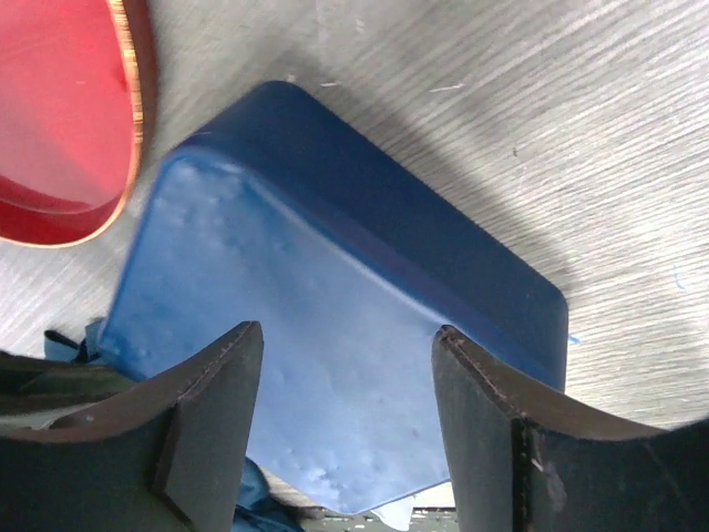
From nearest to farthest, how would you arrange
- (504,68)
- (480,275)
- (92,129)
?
(504,68)
(480,275)
(92,129)

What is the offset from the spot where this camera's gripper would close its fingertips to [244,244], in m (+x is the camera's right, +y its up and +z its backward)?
(-0.038, 0.028, -0.029)

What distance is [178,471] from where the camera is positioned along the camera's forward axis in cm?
7.8

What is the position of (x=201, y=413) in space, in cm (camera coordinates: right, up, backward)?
(-2.9, -2.8, -8.9)

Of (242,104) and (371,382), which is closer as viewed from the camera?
(242,104)

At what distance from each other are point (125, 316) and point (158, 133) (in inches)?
3.71

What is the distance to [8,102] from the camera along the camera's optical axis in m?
0.266

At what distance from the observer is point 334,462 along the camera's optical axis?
0.258 metres

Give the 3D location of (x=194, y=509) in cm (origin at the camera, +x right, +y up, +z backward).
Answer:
(-2.9, -4.4, -8.6)

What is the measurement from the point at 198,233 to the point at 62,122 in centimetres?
14.3

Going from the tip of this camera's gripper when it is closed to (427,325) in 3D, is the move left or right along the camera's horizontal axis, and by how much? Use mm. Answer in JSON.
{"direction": "right", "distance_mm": 29}

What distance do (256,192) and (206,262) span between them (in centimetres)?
4.8

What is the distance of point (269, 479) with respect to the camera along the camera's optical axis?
49.1 cm

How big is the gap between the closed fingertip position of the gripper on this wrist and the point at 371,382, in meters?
0.064

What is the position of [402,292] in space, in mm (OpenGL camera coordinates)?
(17, -9, -166)

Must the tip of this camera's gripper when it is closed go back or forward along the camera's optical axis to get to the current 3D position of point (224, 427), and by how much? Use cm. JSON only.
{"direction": "back", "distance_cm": 4.4}

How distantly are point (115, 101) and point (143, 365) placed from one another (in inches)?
5.48

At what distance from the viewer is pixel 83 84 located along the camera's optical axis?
238 millimetres

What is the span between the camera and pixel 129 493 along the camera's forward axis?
0.061 m

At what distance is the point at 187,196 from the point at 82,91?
0.122m

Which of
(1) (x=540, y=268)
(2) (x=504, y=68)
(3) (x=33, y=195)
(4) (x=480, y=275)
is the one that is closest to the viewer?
(2) (x=504, y=68)

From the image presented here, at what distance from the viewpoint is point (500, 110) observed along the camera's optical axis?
0.586 ft

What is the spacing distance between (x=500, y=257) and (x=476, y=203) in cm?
2.5

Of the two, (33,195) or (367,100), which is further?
(33,195)

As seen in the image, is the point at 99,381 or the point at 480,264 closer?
the point at 480,264

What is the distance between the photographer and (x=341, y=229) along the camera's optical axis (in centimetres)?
16.4

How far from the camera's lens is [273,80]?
20.3 centimetres
